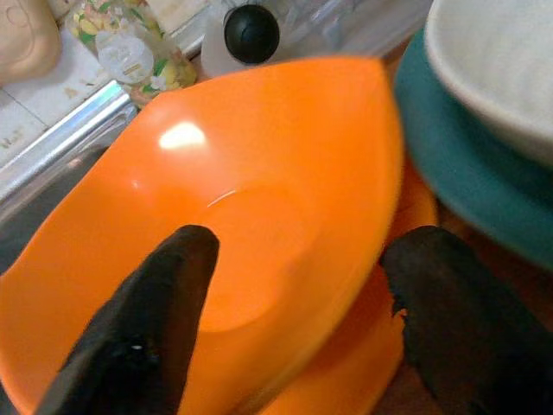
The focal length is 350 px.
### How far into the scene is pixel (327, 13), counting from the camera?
Pixel (327, 13) sits about 0.275 m away.

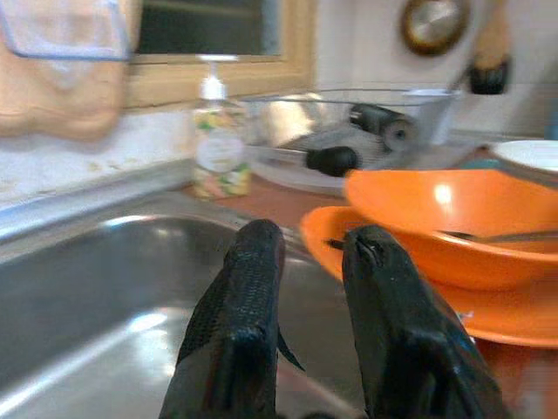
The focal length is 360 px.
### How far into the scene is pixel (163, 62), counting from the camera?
Pixel (163, 62) sits about 0.558 m away.

